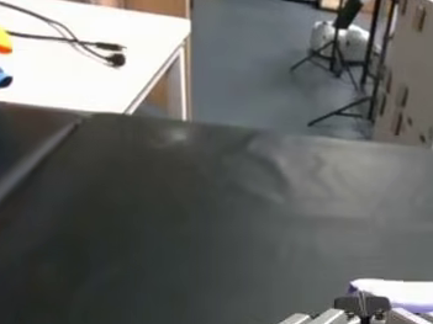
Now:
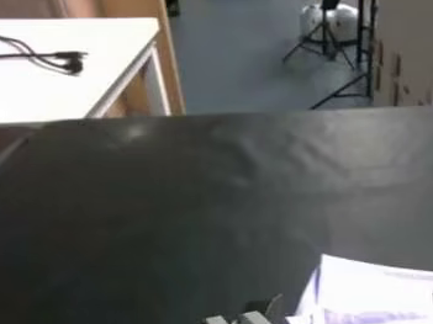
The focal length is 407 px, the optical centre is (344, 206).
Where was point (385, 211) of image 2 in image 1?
[401, 243]
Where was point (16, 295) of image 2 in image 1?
[80, 273]
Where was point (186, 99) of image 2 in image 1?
[194, 96]
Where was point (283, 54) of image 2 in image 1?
[290, 64]
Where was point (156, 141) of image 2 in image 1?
[195, 146]
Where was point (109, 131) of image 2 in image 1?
[154, 130]
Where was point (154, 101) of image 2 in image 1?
[174, 99]
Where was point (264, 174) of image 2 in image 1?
[295, 193]
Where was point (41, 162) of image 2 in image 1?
[91, 151]
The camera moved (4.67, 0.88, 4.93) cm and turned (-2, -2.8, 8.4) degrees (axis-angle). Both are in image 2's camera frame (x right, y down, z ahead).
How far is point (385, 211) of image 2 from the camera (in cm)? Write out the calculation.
Match in image 1: (401, 243)
Lens distortion: small
Without the rotation = (401, 243) rotated by (2, 2.8, -8.4) degrees = (425, 219)
Shift in x = 425 - 385 = 40 px
Pixels from centre = 425 - 344 = 81 px
Depth = (focal length * move right - pixels from centre * move ahead) / shift = (407 * 4.67 - 81 * 4.93) / 40 = (1900.69 - 399.33) / 40 = 1501.36 / 40 = 37.5 cm
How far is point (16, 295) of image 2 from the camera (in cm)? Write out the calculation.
Match in image 1: (80, 273)
Lens distortion: too large to triangulate
Estimated depth ~ 28.6 cm
